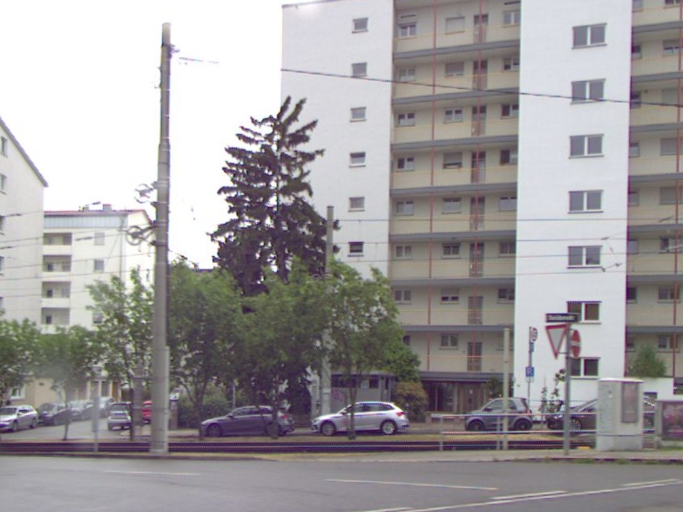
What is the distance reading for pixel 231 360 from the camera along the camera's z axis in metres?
34.2

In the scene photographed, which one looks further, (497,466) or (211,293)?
(211,293)

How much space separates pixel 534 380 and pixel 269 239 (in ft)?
51.9

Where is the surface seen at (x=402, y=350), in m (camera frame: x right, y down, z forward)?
(3.38, 5.36, 50.86)

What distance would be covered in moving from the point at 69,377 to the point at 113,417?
13655 mm

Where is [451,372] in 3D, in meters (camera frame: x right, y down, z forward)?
(6.47, 6.79, 52.69)

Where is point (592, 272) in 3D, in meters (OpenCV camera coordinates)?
(12.65, 0.93, 46.61)

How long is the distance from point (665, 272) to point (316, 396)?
21.3 meters

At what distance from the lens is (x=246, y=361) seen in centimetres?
3446

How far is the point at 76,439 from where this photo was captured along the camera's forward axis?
27289mm

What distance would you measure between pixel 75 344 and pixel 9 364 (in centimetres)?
357

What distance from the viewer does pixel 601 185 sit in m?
47.2

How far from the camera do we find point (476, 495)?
33.5 feet

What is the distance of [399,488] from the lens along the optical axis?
10743 millimetres

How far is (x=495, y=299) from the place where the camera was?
55.1 metres

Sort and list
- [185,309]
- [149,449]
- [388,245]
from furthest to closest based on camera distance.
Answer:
1. [388,245]
2. [185,309]
3. [149,449]

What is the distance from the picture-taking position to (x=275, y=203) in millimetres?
48187

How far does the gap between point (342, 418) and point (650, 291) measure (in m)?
23.9

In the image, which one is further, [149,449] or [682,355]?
[682,355]

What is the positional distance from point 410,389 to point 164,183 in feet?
85.3

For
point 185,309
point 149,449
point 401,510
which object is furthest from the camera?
point 185,309

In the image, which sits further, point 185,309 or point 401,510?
point 185,309

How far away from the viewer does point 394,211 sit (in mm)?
57232
